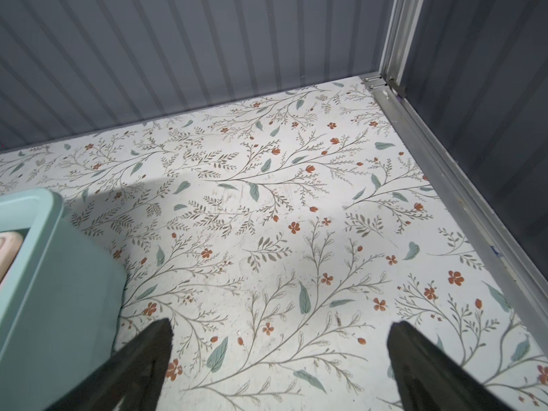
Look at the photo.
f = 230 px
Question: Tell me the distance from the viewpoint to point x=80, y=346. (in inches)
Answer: 9.1 inches

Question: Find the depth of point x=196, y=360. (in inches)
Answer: 10.4 inches

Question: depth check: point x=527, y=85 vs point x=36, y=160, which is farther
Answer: Point x=36, y=160

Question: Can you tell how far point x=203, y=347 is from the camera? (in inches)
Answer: 10.6 inches

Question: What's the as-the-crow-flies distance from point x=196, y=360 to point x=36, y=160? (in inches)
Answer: 21.6 inches

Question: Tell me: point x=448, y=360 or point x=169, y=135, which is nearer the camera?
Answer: Point x=448, y=360

